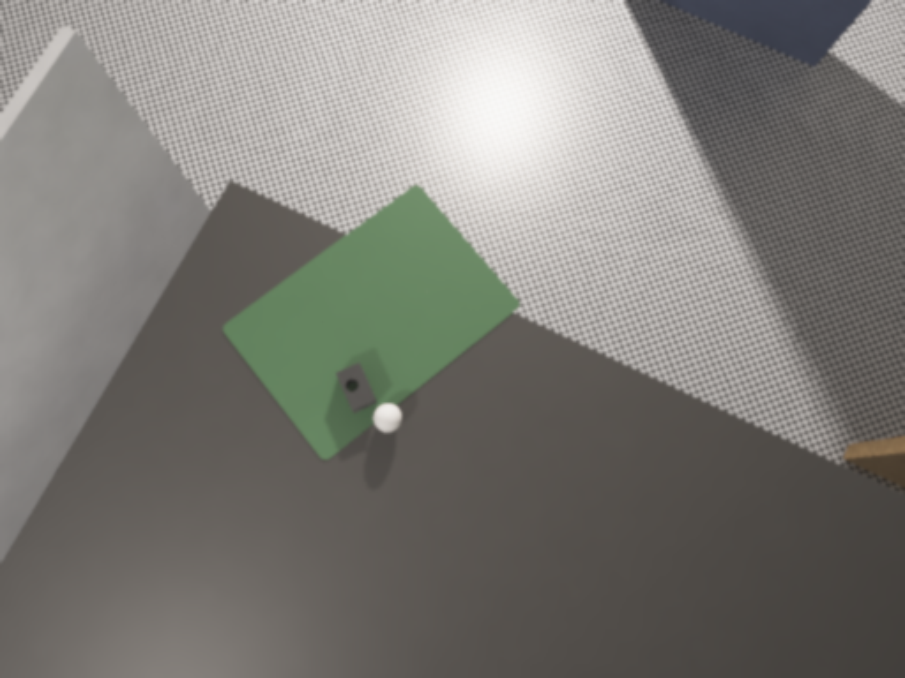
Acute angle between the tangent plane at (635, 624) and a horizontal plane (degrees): 0 degrees
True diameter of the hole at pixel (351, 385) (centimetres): 2.0 centimeters
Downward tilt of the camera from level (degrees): 77 degrees
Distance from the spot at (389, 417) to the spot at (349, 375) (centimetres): 9.5 centimeters
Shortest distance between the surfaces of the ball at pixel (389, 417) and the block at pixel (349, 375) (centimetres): 1.1 centimeters
